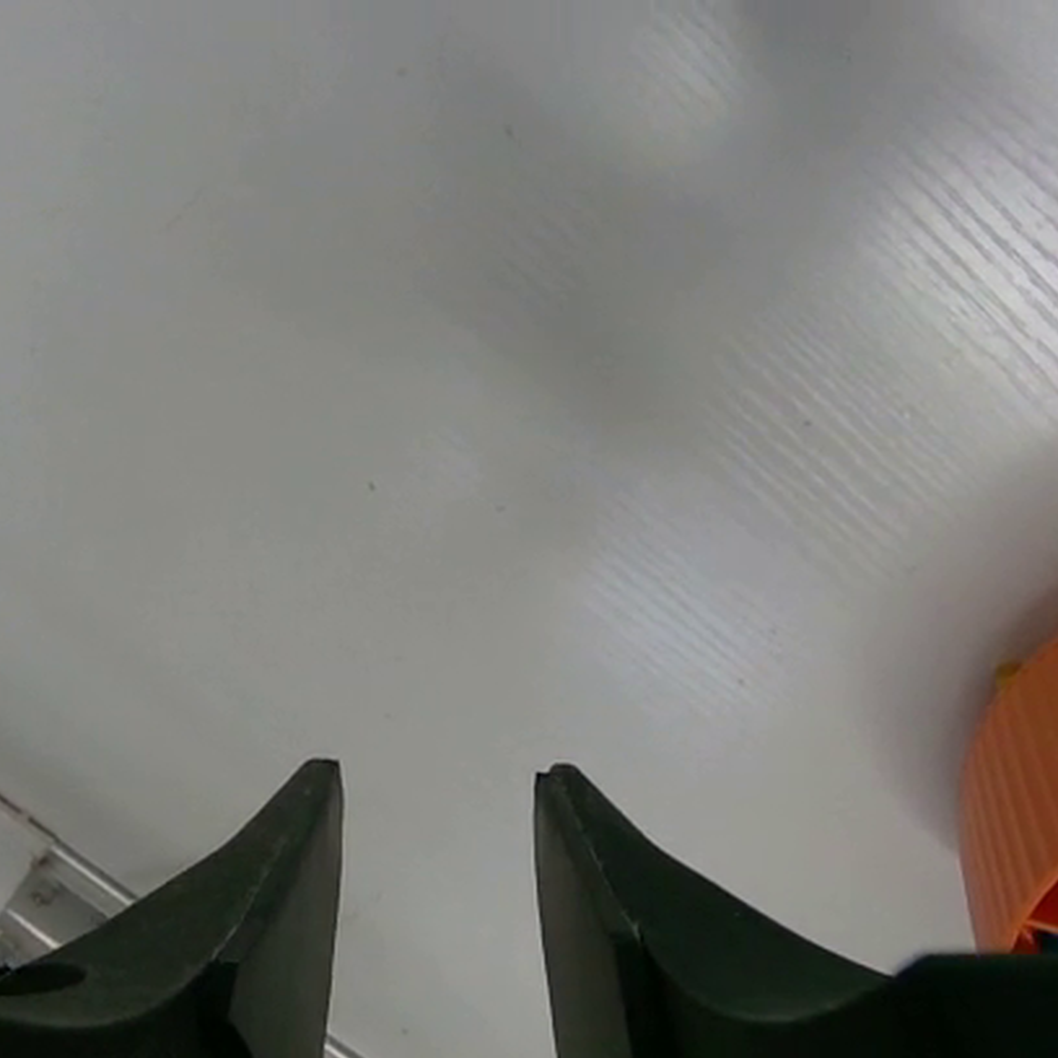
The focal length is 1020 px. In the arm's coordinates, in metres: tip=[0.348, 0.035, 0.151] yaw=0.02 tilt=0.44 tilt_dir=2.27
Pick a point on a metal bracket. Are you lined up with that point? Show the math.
Metal bracket: pixel (63, 895)
Where the gripper would land: (606, 433)
Error right in the picture: about -0.221 m
Error up in the picture: about -0.227 m
Picture right, in the arm's axes = (cos(yaw), sin(yaw)) = (cos(0.02), sin(0.02)) = (1.000, 0.020)
Picture up, in the arm's axes = (-sin(yaw), cos(yaw)) = (-0.020, 1.000)
Move = error right * picture right + error up * picture up = -0.221 * (1.000, 0.020) + (-0.227) * (-0.020, 1.000) = (-0.216, -0.231) m
New position = tip + move = (0.348, 0.035) + (-0.216, -0.231) = (0.132, -0.196) m
Distance to move = sqrt((-0.216)^2 + (-0.231)^2) = 0.316 m
Lined up (within 0.02 m)? 0.316 >= 0.02, so no
